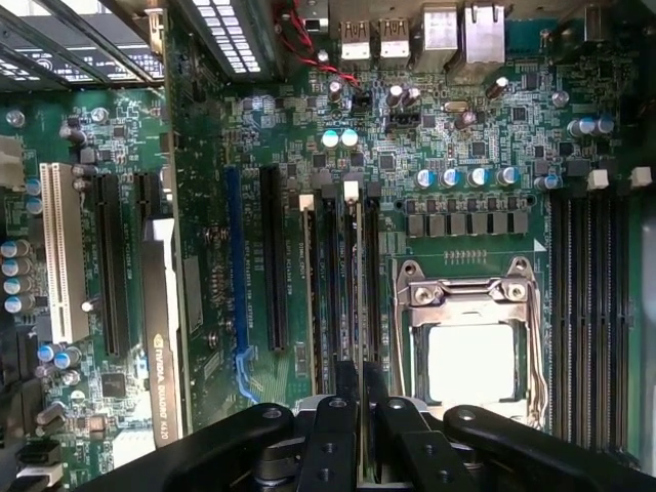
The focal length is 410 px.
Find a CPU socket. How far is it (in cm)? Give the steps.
Pixel: (470, 339)
Edge pixels: (411, 346), (540, 341)
Apparent size = √((540 - 411)² + (346 - 341)²) = 129 px
True size ≈ 6.6 cm
Distance from the camera = focal length × true size / apparent size = 410 × 6.6 / 129 = 21.0 cm
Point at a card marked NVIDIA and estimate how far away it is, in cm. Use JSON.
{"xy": [165, 328], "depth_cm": 13.5}
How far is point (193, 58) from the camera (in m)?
0.150
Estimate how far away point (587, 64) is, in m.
0.199
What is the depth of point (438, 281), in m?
0.200
